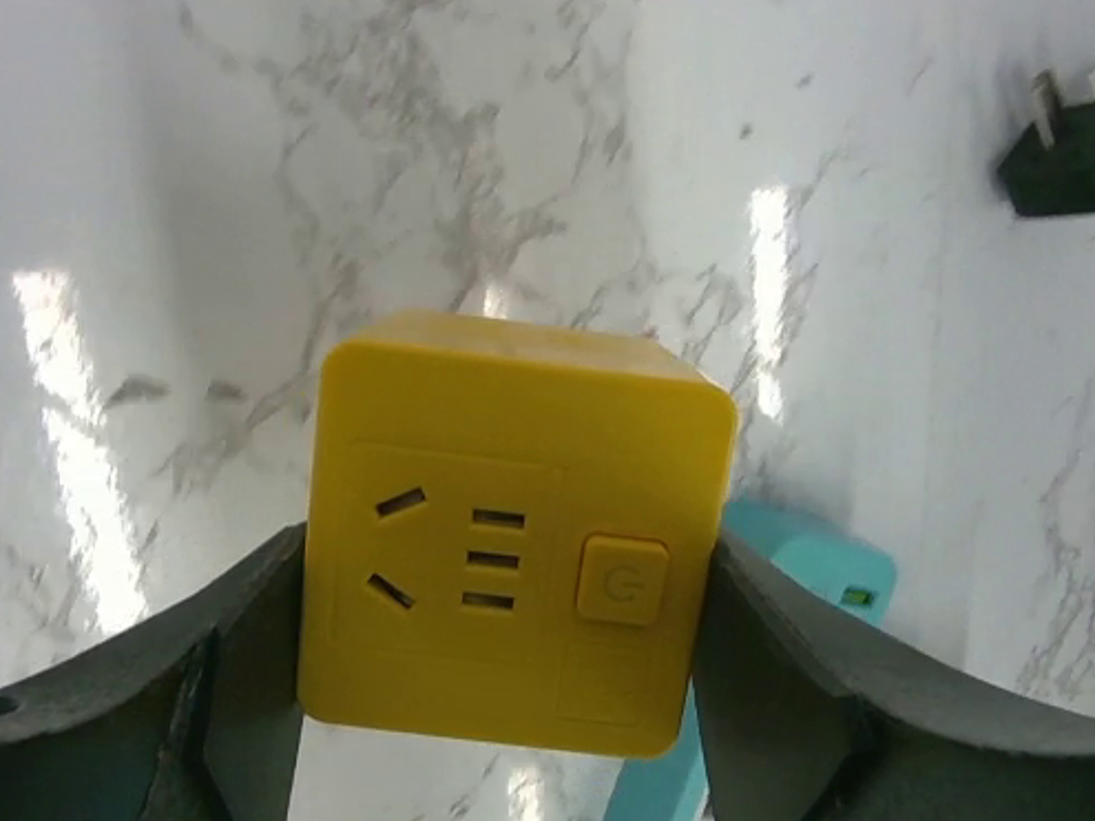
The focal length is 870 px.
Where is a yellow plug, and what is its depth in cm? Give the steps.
Pixel: (523, 476)
Edges: (310, 509), (708, 555)
Size in pixels = √((708 − 310)² + (555 − 509)²) = 401 px
Real size ≈ 5.6 cm
Depth = focal length × real size / size in pixels = 870 × 5.6 / 401 = 12.1 cm
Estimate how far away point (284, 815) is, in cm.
11.9
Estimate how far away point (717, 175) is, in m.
0.240
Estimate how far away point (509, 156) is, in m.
0.220
